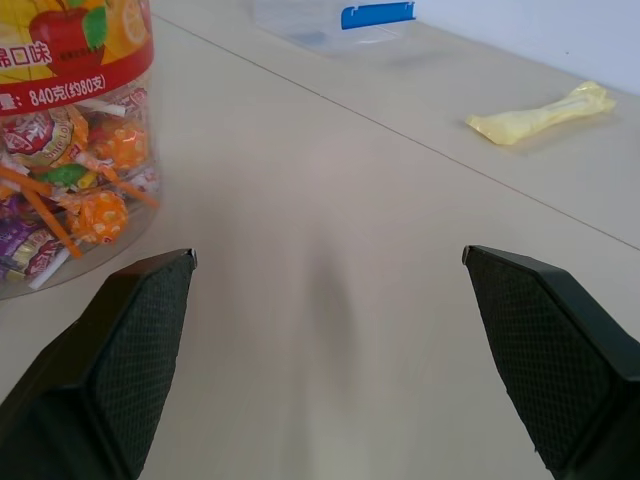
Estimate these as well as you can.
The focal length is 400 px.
Q: Estimate how far from the lens the orange lollipop near (101, 220) is. Give it in inches.
A: Roughly 6.7 in from the viewpoint.
Q: how wide the orange lollipop near (101, 220) is? Give it in inches.
A: I'd estimate 0.9 in.
